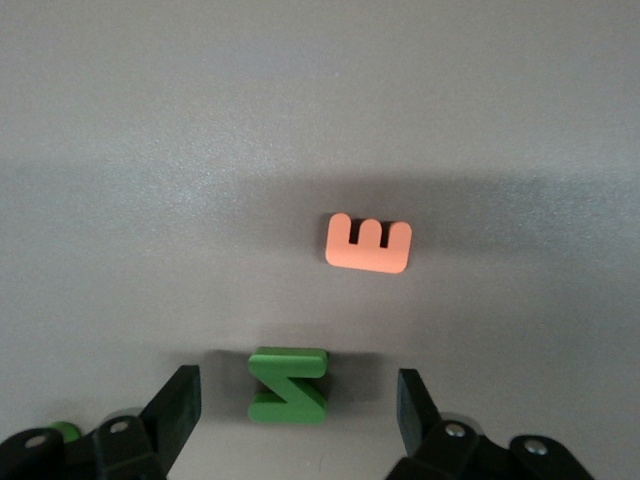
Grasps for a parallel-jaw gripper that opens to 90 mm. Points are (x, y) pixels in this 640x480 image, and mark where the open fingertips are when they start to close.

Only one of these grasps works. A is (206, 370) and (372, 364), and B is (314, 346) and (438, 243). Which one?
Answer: A

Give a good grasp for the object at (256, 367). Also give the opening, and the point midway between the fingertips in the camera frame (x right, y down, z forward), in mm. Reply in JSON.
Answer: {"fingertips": [[233, 432], [342, 331]], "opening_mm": 65, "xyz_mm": [-15, 58, 161]}

